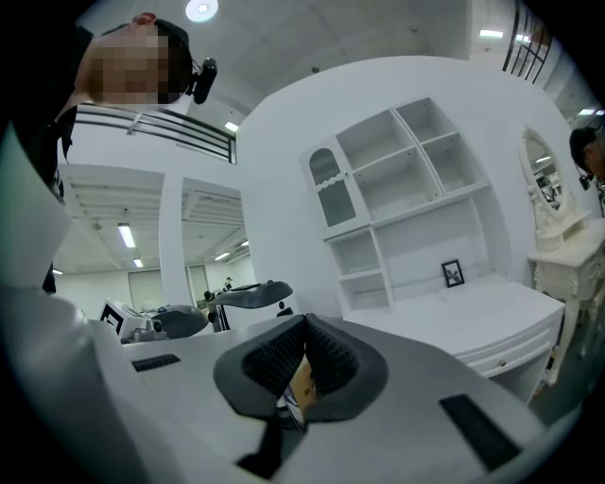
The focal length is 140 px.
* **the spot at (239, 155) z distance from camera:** 2.0 m
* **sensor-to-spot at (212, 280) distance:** 4.8 m
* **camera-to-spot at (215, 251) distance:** 4.4 m
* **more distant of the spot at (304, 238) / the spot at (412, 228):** the spot at (304, 238)
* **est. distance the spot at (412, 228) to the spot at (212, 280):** 6.0 m
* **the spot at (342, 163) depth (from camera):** 0.8 m
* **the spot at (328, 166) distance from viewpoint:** 0.9 m
